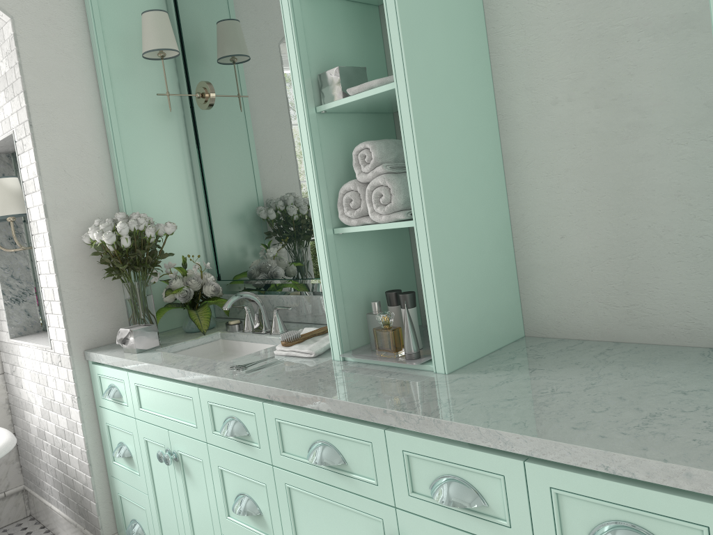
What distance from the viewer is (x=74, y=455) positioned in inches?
123

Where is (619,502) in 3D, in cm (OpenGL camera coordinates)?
(50, -50, -117)

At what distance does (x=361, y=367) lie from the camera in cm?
200

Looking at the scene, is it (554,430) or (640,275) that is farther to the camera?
(640,275)

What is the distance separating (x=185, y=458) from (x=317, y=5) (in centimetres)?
178

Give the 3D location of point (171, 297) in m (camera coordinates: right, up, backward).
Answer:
(-0.92, -0.28, -3.08)

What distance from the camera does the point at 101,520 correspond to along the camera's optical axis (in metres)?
3.03

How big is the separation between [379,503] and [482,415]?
436mm

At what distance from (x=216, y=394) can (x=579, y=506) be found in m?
1.34

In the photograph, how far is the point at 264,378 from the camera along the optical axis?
6.67 ft

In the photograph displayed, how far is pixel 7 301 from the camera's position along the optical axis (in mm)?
3625

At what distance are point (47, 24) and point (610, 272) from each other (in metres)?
2.77

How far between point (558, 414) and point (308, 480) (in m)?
0.84

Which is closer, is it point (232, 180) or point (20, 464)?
point (232, 180)

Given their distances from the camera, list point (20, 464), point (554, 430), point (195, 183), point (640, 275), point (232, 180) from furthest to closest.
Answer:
1. point (20, 464)
2. point (195, 183)
3. point (232, 180)
4. point (640, 275)
5. point (554, 430)

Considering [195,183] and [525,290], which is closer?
[525,290]

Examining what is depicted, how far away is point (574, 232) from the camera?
6.30ft

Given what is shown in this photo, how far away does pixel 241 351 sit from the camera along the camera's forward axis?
2.92m

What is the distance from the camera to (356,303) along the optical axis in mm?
2175

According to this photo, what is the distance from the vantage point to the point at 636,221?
1782mm

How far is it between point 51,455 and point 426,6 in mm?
3101

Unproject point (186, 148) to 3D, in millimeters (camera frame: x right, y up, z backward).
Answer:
(-935, 511, -3401)

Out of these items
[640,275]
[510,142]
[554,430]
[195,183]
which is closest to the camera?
[554,430]
